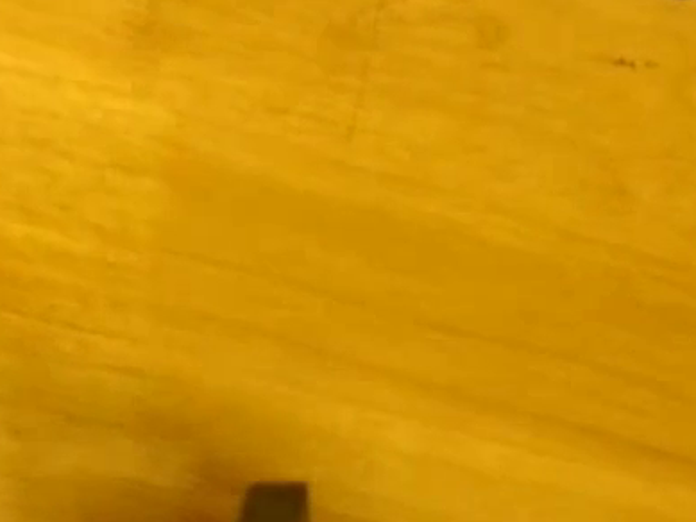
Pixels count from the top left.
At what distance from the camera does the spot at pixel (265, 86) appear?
Approximately 378 mm.

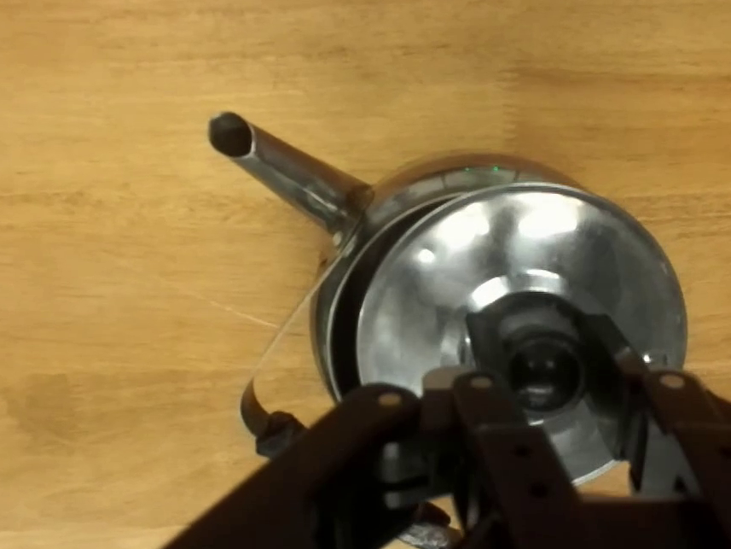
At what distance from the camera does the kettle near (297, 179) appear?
Approximately 187 mm.

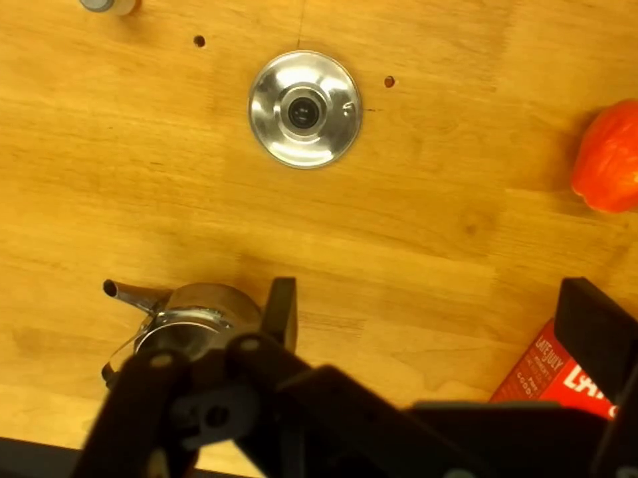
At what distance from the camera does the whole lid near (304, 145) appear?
Approximately 409 mm.

